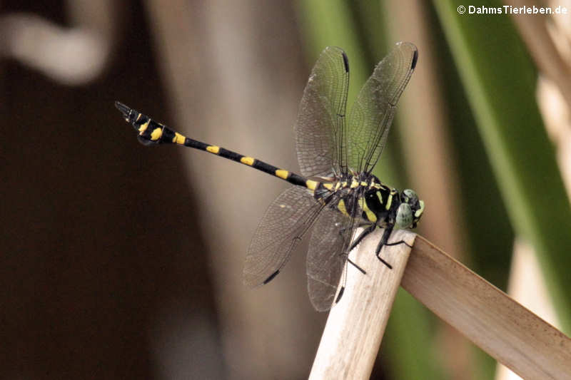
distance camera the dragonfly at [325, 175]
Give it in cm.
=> 17.5 centimeters.
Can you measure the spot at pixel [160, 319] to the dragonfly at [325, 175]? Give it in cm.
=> 10.0 centimeters.
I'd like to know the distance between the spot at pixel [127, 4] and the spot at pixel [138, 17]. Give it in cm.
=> 0.5 centimeters.
